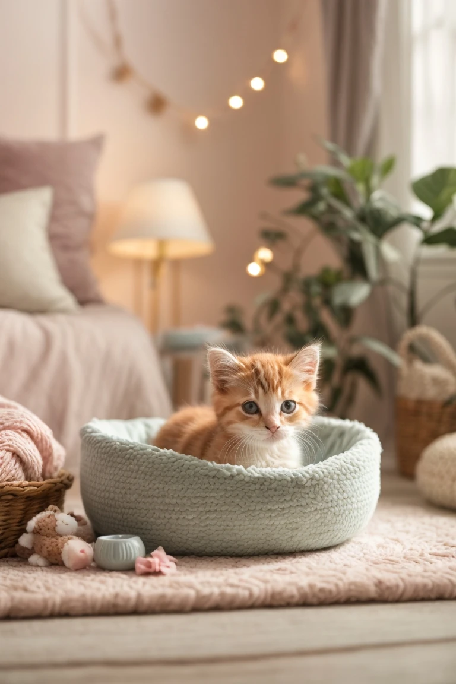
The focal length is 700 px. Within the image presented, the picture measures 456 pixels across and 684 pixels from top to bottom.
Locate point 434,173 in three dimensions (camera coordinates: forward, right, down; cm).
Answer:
(209, 61, -50)

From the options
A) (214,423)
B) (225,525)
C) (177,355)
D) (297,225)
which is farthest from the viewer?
(297,225)

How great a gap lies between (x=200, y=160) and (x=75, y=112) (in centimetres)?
62

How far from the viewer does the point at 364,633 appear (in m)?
1.01

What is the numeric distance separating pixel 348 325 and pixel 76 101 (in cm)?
167

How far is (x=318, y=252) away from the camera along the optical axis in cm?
312

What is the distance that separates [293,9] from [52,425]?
7.55ft

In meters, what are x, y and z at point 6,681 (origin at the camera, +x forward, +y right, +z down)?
(0.86, -0.27, 0.42)

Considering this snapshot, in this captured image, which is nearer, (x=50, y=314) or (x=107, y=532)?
(x=107, y=532)

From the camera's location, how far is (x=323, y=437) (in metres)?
1.64

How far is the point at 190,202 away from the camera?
302 centimetres

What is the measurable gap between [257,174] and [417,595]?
2.60 m

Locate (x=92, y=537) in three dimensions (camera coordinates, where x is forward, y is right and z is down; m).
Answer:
(1.41, -0.27, 0.39)

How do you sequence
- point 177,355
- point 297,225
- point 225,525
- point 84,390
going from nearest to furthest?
point 225,525 < point 84,390 < point 177,355 < point 297,225

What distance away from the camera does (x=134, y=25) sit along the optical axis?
3.22 meters

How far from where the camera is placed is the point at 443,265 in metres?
2.55

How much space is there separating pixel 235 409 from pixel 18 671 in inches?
23.6

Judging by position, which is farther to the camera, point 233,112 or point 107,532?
point 233,112

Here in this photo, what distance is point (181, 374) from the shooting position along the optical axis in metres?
2.65

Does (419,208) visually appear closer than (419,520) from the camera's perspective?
No

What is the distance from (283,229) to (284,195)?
200mm

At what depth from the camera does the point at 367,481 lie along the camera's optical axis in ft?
4.49

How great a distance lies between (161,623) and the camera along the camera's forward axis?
1.03m
